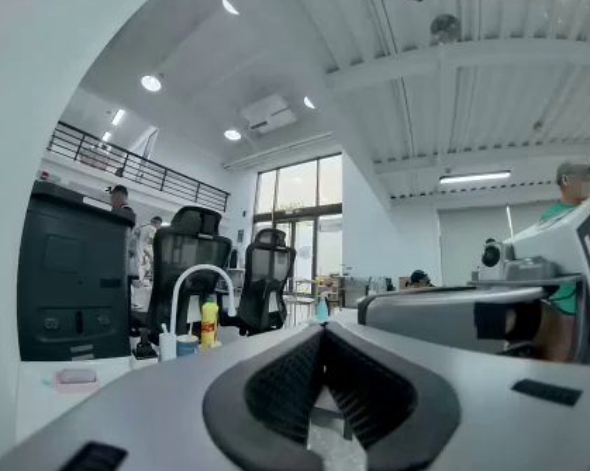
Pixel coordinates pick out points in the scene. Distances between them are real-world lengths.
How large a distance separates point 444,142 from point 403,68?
153.9cm

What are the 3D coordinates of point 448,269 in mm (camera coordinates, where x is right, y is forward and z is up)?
(3213, 3760, -757)

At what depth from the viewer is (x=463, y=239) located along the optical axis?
3.674m

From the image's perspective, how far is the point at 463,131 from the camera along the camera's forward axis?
1.994 meters

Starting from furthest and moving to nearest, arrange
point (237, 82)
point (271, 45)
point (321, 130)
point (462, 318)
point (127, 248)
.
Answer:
point (321, 130)
point (237, 82)
point (271, 45)
point (127, 248)
point (462, 318)

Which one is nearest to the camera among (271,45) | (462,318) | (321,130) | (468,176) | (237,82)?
(462,318)

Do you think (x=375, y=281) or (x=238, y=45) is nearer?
(x=238, y=45)

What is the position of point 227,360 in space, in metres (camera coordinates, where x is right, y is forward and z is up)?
(-0.027, 0.074, -0.048)

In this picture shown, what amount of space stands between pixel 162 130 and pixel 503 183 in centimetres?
818.5

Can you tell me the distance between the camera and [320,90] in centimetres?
162.7

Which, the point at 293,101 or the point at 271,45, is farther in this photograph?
the point at 293,101

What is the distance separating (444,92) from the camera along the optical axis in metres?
1.479

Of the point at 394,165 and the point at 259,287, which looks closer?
the point at 259,287

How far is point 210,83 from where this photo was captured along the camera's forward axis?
4064 millimetres

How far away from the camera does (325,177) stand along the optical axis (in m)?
5.616

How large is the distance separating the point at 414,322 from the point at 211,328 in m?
0.787

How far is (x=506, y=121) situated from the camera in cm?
159.1

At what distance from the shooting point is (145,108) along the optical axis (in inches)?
166.95

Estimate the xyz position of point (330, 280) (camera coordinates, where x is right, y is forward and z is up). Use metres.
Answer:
(0.781, 4.678, -1.025)

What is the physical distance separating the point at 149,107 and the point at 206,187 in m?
2.740

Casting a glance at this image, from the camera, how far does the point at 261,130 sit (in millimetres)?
5573

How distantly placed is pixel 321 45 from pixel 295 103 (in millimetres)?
3472

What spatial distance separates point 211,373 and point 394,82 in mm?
2334
